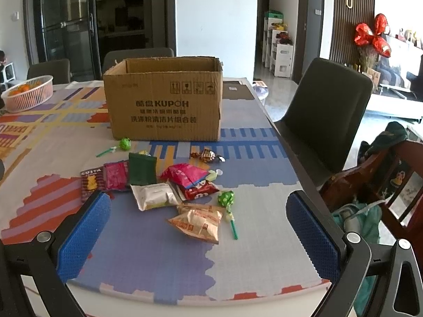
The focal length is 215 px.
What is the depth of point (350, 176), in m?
0.393
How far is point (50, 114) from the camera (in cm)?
58.5
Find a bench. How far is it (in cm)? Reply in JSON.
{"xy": [264, 281], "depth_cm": 18.8}
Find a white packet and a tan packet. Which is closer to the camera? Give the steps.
White packet: pixel (154, 195), depth ≈ 28.1 cm
Tan packet: pixel (197, 222), depth ≈ 23.0 cm
Depths: 23.0 < 28.1
Answer: tan packet
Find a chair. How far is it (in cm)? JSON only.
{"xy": [328, 114], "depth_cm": 70.1}
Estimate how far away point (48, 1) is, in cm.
142.3
